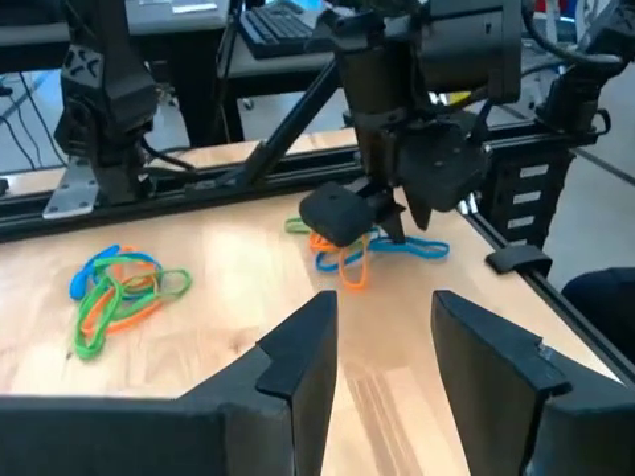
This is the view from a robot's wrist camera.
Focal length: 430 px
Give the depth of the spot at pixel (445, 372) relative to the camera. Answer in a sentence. The spot at pixel (445, 372) appears at a camera distance of 96 mm.
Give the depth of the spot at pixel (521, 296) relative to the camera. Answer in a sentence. The spot at pixel (521, 296) appears at a camera distance of 359 mm.
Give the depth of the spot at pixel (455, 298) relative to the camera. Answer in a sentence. The spot at pixel (455, 298) appears at a camera distance of 98 mm.
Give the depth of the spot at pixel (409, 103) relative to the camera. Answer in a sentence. The spot at pixel (409, 103) appears at a camera distance of 320 mm.
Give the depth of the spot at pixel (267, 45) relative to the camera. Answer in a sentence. The spot at pixel (267, 45) appears at a camera distance of 786 mm.
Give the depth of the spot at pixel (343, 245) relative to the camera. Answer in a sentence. The spot at pixel (343, 245) appears at a camera distance of 347 mm.
